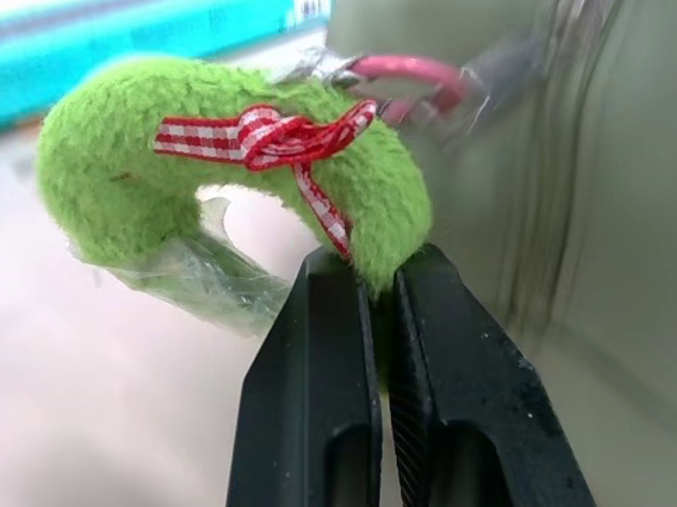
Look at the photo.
> Check whether the distance from the camera to the point at (473,332) is below 3 centimeters. Write 1 for yes and 0 for no.
0
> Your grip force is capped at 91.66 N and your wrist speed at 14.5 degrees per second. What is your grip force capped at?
91.66 N
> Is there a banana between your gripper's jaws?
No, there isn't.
> I'd like the distance from the camera to the point at (534,394). I need it in centimetres.
6.5 centimeters.
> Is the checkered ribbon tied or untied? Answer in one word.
Tied
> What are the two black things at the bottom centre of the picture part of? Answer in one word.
Gripper
> the green plush keychain at (219,175) or the point at (503,265) nearer to camera
The green plush keychain at (219,175).
